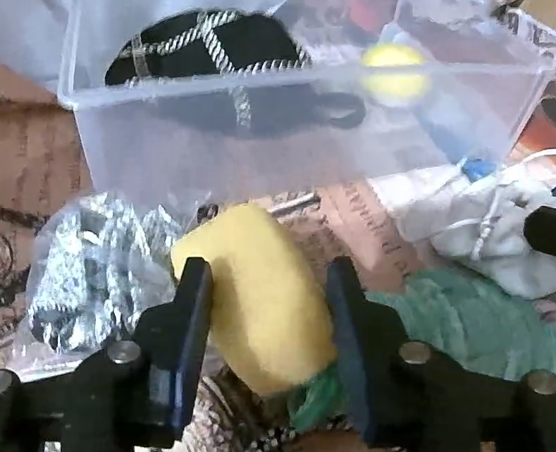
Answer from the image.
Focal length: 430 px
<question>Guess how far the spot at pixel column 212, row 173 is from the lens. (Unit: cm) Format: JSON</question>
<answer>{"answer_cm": 18.9}</answer>
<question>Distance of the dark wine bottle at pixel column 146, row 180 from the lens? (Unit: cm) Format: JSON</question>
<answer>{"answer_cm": null}</answer>
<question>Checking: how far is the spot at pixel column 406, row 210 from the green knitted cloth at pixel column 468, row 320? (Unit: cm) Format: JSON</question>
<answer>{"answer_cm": 9.6}</answer>
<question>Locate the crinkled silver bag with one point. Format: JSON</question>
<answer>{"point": [88, 264]}</answer>
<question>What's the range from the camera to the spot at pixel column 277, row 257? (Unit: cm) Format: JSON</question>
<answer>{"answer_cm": 12.8}</answer>
